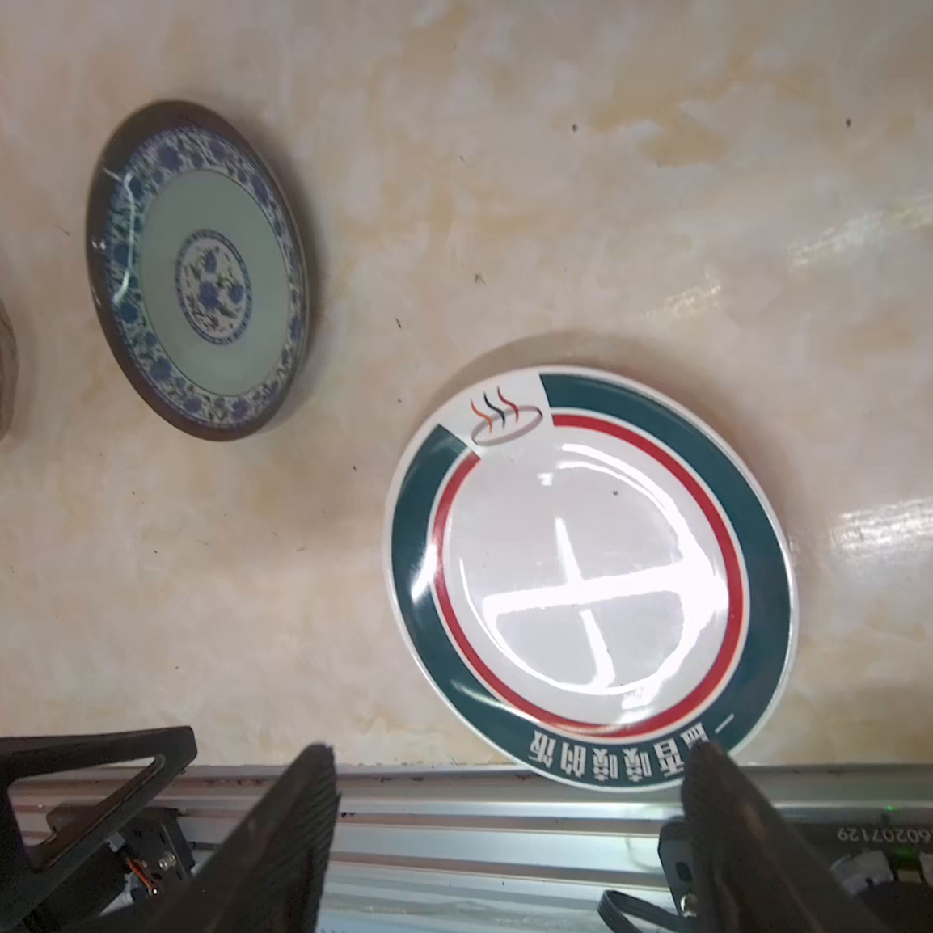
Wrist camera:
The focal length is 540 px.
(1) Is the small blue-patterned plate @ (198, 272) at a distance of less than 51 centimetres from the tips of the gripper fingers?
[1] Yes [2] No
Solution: [1] Yes
